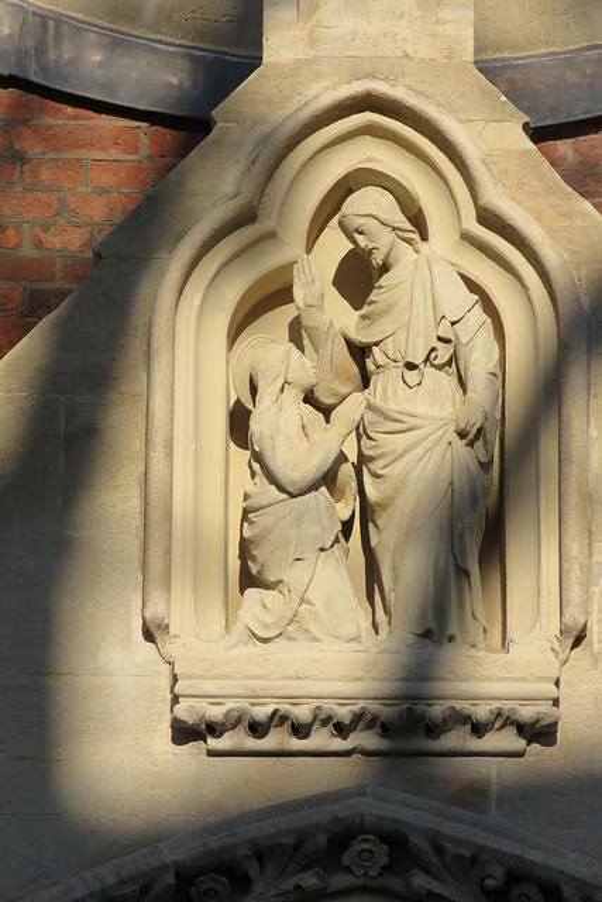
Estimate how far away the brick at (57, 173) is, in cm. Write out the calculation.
Opposite edges: (22, 170), (86, 174)
True size ≈ 23.7 cm
Size in the image = √((86 − 22)² + (174 − 170)²) = 64 px
Focal length ≈ 4740 px
Distance = focal length × true size / size in the image = 4740 × 23.7 / 64 = 1755.3 cm
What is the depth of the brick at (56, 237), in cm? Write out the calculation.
Opposite edges: (30, 234), (90, 239)
True size ≈ 22.0 cm
Size in the image = √((90 − 30)² + (239 − 234)²) = 60 px
Distance = focal length × true size / size in the image = 4740 × 22.0 / 60 = 1738.0 cm
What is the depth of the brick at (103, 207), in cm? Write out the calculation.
Opposite edges: (71, 208), (133, 208)
True size ≈ 23.2 cm
Size in the image = 133 − 71 = 62 px
Distance = focal length × true size / size in the image = 4740 × 23.2 / 62 = 1773.7 cm
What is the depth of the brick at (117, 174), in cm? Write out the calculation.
Opposite edges: (91, 171), (152, 177)
True size ≈ 22.8 cm
Size in the image = √((152 − 91)² + (177 − 171)²) = 61 px
Distance = focal length × true size / size in the image = 4740 × 22.8 / 61 = 1771.7 cm
